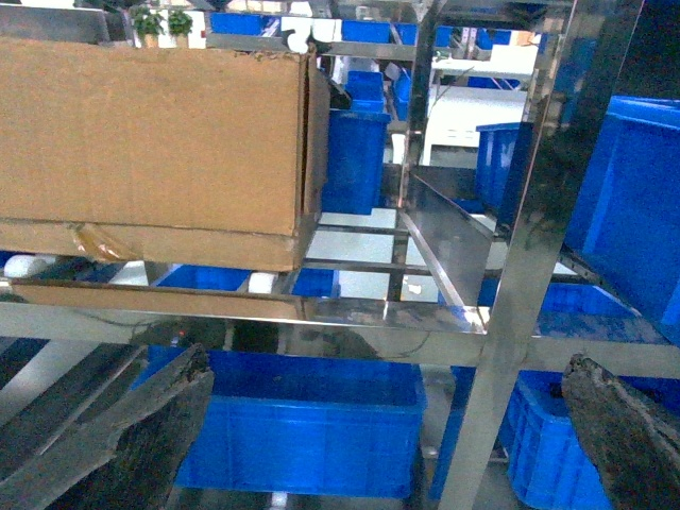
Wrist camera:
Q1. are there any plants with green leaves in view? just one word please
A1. yes

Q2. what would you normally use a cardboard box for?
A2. it's normally used for packing, storing or shipping things.

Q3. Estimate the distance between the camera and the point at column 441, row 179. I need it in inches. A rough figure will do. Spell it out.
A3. forty inches

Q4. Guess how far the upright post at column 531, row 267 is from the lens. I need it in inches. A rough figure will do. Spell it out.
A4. twelve inches

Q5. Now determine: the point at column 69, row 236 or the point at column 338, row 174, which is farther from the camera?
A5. the point at column 338, row 174

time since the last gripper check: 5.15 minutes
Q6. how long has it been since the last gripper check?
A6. 5.15 minutes

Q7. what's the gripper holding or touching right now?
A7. it doesn't seem to be holding or touching anything.

